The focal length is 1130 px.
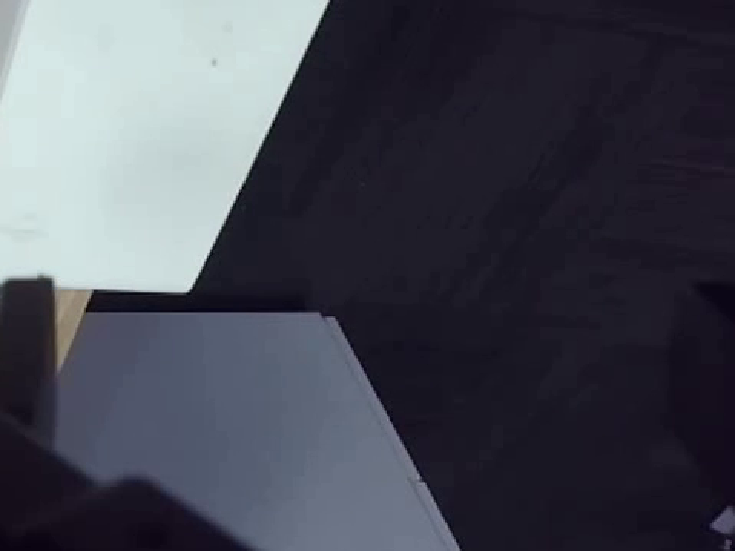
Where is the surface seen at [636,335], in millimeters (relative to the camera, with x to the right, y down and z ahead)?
(461, 101, 2123)

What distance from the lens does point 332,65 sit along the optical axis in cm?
139.3

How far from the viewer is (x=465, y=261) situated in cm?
178.8

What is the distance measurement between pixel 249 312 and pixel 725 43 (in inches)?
29.95

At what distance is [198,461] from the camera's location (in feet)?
4.791

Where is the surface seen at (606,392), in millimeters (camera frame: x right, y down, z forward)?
(432, 212, 2237)

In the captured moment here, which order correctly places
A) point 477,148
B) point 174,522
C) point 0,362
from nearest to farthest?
point 174,522 < point 0,362 < point 477,148

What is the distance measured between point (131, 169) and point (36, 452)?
187 mm

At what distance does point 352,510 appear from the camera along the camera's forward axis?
59.73 inches

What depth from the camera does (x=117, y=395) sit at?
147.7 centimetres

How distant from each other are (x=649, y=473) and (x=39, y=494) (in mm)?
2557

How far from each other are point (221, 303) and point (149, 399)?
0.694ft

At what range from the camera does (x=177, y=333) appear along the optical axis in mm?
1605

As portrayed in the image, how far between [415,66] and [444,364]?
0.671 m

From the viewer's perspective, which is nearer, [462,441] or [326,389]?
[326,389]

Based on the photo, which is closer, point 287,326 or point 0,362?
point 0,362

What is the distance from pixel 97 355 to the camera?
1.511 meters

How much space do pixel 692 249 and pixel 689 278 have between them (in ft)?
0.264

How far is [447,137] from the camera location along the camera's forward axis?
5.149ft

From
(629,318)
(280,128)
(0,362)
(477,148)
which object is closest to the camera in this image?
(0,362)

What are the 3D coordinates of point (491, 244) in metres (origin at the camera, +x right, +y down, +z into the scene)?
(0.183, -0.049, 1.778)

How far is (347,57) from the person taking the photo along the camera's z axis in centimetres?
139.5

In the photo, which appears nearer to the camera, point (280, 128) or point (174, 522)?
point (174, 522)
